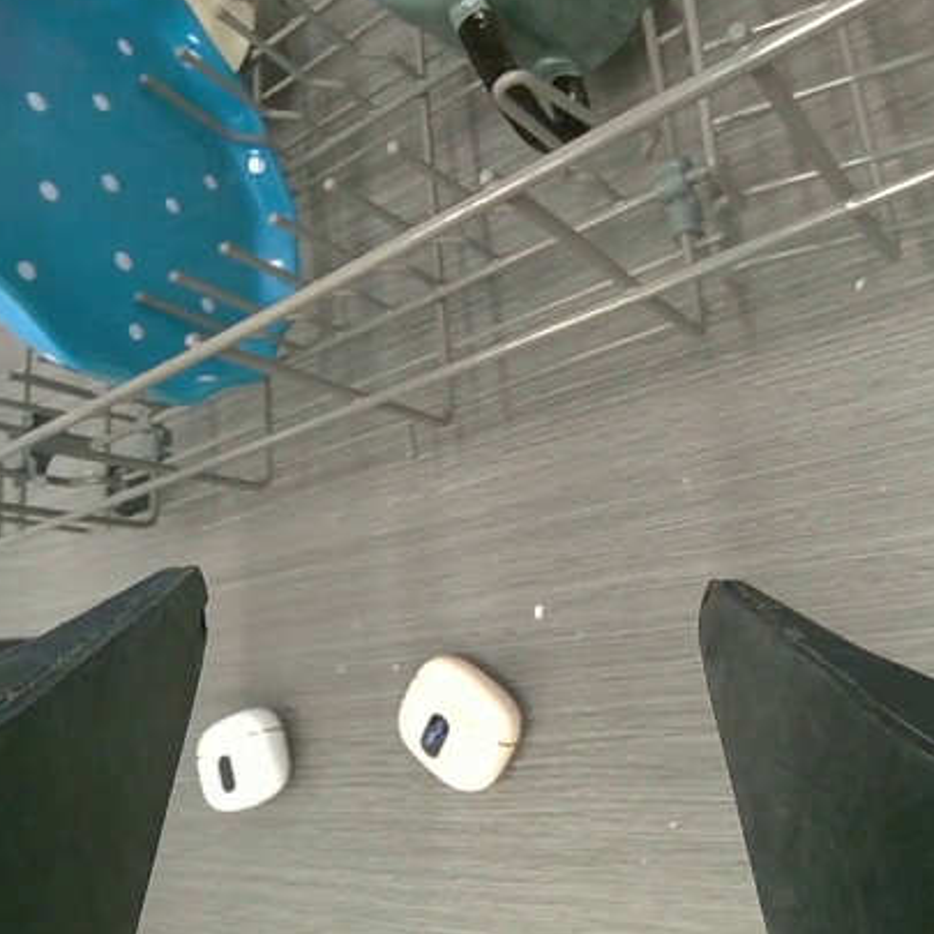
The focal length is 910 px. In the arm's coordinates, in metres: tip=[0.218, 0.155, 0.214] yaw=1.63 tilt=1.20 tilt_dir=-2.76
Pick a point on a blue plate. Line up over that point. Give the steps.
Blue plate: pixel (63, 185)
Spot straight below the gripper: (830, 649)
Offset right in the image ≈ -0.210 m
Offset up in the image ≈ 0.168 m
Image right, in the arm's axes = (cos(yaw), sin(yaw)) = (cos(1.63), sin(1.63)) = (-0.059, 0.998)
Image up, in the arm's axes = (-sin(yaw), cos(yaw)) = (-0.998, -0.059)
Move = offset right * image right + offset up * image up = -0.210 * (-0.059, 0.998) + 0.168 * (-0.998, -0.059) = (-0.155, -0.219) m
New position = tip + move = (0.218, 0.155) + (-0.155, -0.219) = (0.063, -0.064) m
Distance to move = sqrt((-0.155)^2 + (-0.219)^2) = 0.268 m
Lined up before moving (within 0.02 m)? 0.268 >= 0.02, so no
